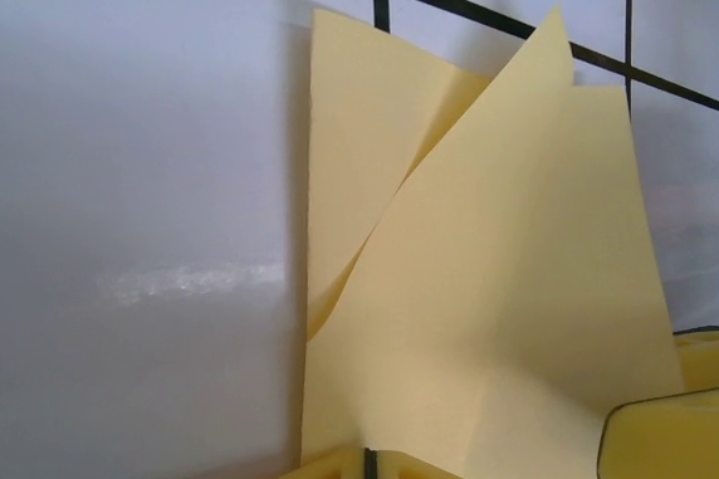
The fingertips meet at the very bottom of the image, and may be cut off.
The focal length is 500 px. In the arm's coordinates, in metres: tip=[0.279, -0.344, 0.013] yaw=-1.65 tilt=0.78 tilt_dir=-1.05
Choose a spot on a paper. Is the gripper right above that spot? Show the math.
Paper: pixel (498, 316)
Going straight down, the gripper lands at: (357, 469)
Offset right in the picture ≈ 0.036 m
Offset up in the picture ≈ 0.029 m
Picture right, in the arm's axes = (cos(yaw), sin(yaw)) = (cos(-1.65), sin(-1.65)) = (-0.079, -0.997)
Picture up, in the arm's axes = (-sin(yaw), cos(yaw)) = (0.997, -0.079)
Move = offset right * picture right + offset up * picture up = 0.036 * (-0.079, -0.997) + 0.029 * (0.997, -0.079) = (0.026, -0.038) m
New position = tip + move = (0.279, -0.344) + (0.026, -0.038) = (0.305, -0.382) m
Length of the move = sqrt(0.026^2 + (-0.038)^2) = 0.046 m
Lined up (within 0.02 m)? 0.046 >= 0.02, so no
